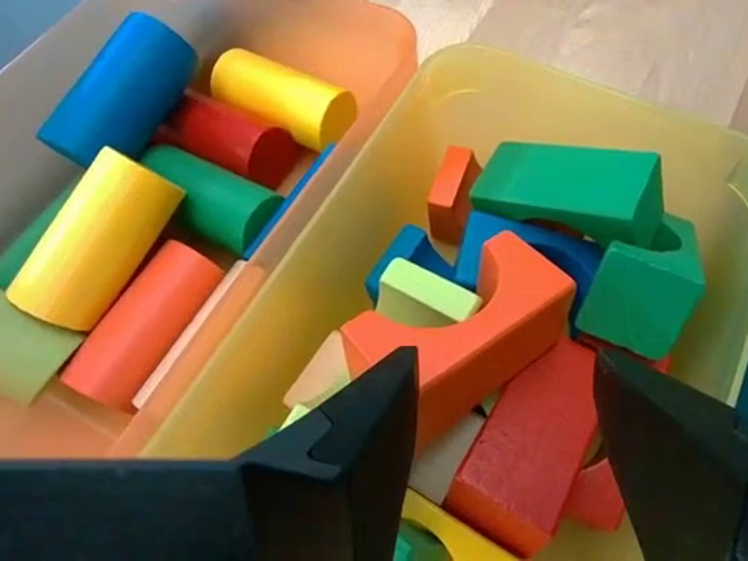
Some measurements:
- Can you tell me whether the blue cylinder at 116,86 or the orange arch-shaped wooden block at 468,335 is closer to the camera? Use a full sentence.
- Of the blue cylinder at 116,86 and the orange arch-shaped wooden block at 468,335, the shallower in depth is the orange arch-shaped wooden block.
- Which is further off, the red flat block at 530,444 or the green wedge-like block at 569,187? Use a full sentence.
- Of the red flat block at 530,444 and the green wedge-like block at 569,187, the one with the larger depth is the green wedge-like block.
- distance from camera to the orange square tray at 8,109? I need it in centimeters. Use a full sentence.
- The orange square tray at 8,109 appears at a camera distance of 18.0 centimeters.
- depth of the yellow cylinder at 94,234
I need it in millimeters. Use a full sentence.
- The yellow cylinder at 94,234 appears at a camera distance of 169 millimeters.
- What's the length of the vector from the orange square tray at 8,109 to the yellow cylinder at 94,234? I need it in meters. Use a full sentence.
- The 3D distance between the orange square tray at 8,109 and the yellow cylinder at 94,234 comes to 0.061 meters.
